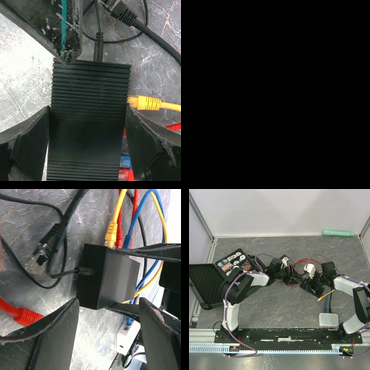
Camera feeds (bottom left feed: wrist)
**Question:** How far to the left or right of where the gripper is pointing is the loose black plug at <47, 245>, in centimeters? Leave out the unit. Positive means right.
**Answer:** -4.3

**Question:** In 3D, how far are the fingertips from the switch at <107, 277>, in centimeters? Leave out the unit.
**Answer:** 3.9

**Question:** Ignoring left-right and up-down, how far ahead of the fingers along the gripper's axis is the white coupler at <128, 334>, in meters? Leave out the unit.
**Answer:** 0.056

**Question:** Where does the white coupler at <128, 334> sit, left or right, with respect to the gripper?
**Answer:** right

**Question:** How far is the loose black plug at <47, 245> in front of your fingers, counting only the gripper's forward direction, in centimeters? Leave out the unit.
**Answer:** 1.4

